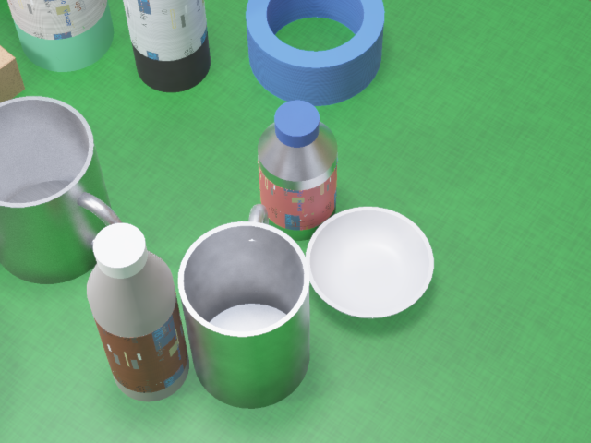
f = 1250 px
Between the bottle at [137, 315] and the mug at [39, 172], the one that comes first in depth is the bottle.
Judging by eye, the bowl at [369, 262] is 35 inches from the camera.
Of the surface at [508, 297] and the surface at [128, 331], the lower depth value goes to the surface at [128, 331].
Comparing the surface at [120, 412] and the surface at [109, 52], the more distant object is the surface at [109, 52].
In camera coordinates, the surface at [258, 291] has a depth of 34 inches.
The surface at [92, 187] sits 33 inches from the camera.
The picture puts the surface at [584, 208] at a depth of 37 inches.
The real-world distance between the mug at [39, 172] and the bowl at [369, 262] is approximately 10 inches.
